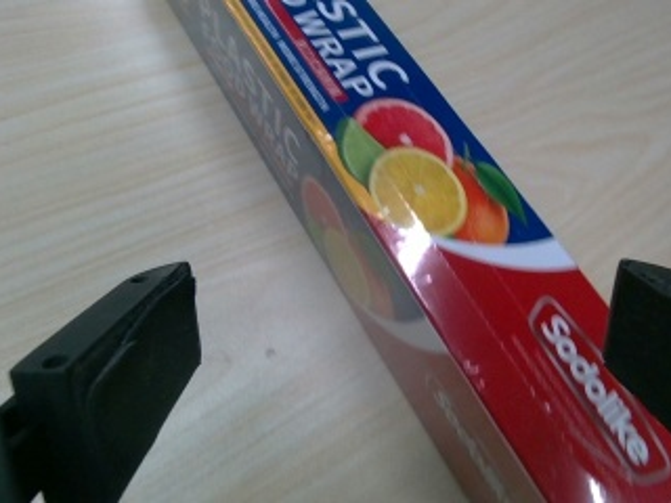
What's the distance to the can at [563, 216] from the camera position? Tell me briefly. Answer: No can in view, so I can't say.
Tell me the distance from the camera to the plastic wrap box at [458, 273]. Tell me briefly. Answer: 123 mm.
